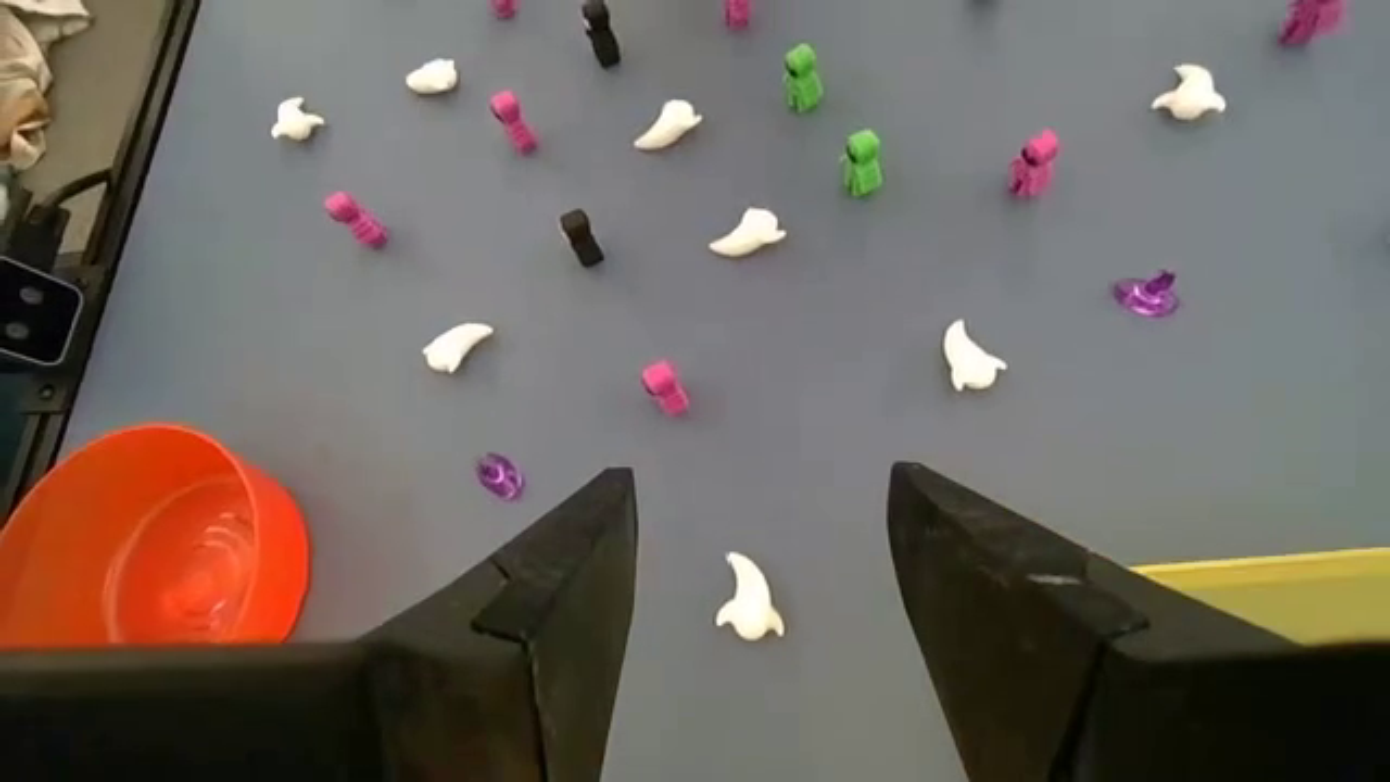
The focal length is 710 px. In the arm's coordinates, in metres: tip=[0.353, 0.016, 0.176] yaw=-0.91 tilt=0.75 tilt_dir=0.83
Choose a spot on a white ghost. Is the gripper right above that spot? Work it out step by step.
White ghost: at (750, 598)
Where the gripper would land: (792, 608)
Offset right in the picture: about -0.015 m
Offset up in the picture: about 0.003 m
Picture right, in the arm's axes = (cos(yaw), sin(yaw)) = (cos(-0.91), sin(-0.91)) = (0.614, -0.790)
Picture up, in the arm's axes = (-sin(yaw), cos(yaw)) = (0.790, 0.614)
Move = offset right * picture right + offset up * picture up = -0.015 * (0.614, -0.790) + 0.003 * (0.790, 0.614) = (-0.007, 0.014) m
Target = tip + move = (0.353, 0.016) + (-0.007, 0.014) = (0.346, 0.030) m
Distance to move = sqrt((-0.007)^2 + 0.014^2) = 0.016 m
Lined up (within 0.02 m)? 0.016 < 0.02, so yes
